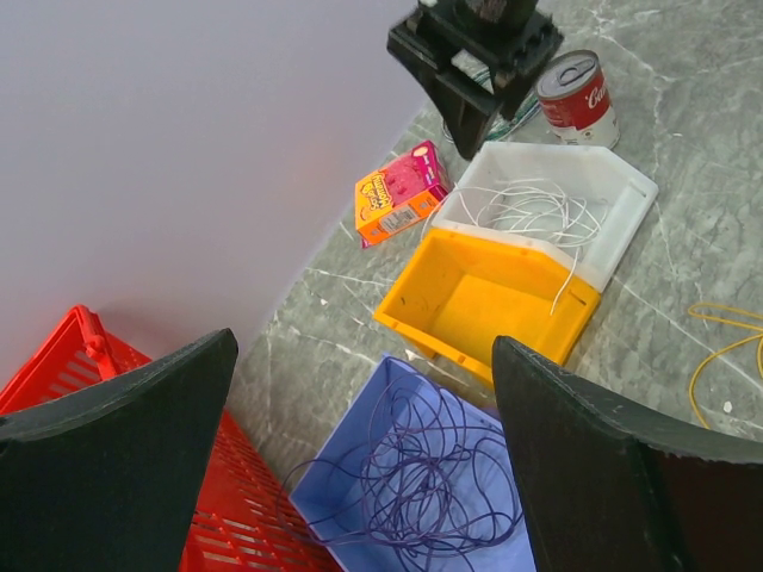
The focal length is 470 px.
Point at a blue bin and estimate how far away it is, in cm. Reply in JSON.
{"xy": [327, 489], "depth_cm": 46.2}
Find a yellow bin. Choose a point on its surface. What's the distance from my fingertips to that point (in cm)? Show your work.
Where the fingertips would meet: pixel (361, 344), depth ≈ 14.9 cm
Yellow bin: pixel (467, 291), depth ≈ 53.7 cm
Forward = object depth - fingertip depth = 53.7 - 14.9 = 38.8 cm
Right of the fingertips ≈ 10.7 cm
Down from the fingertips ≈ -1.5 cm
Distance = √(forward² + right² + down²) = √(38.8² + 10.7² + (-1.5)²) = 40.3 cm
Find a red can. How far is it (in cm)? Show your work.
Location: (574, 95)
Edge pixels: (545, 113), (608, 94)
Size in the image = √((608 - 545)² + (113 - 94)²) = 66 px
True size ≈ 6.5 cm
Distance = focal length · true size / size in the image = 470 · 6.5 / 66 = 46.3 cm
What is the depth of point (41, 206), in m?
0.520
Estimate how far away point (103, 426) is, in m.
0.080
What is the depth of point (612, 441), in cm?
7.2
